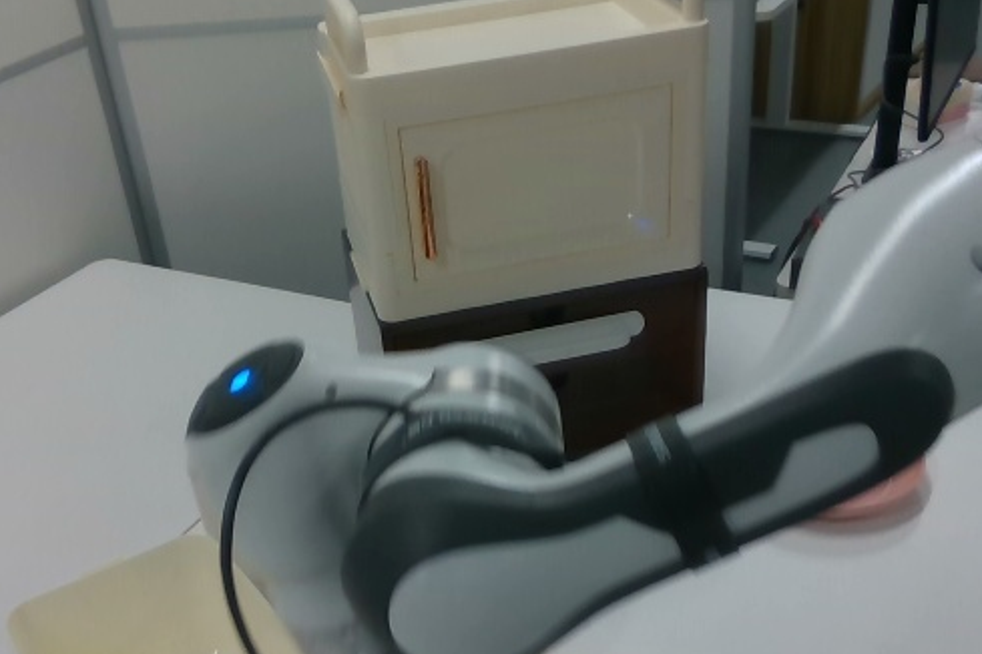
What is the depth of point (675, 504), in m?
0.486
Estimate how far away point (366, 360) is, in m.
0.583
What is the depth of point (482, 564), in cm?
48.8
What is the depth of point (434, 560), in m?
0.489
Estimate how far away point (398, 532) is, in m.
0.496
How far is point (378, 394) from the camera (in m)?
0.574
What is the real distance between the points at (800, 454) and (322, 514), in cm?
22.5
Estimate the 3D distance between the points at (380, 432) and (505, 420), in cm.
6.3
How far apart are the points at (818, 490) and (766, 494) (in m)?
0.022
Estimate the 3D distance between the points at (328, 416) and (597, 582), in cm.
15.3
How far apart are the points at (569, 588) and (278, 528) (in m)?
0.156
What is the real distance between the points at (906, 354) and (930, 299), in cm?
2.6
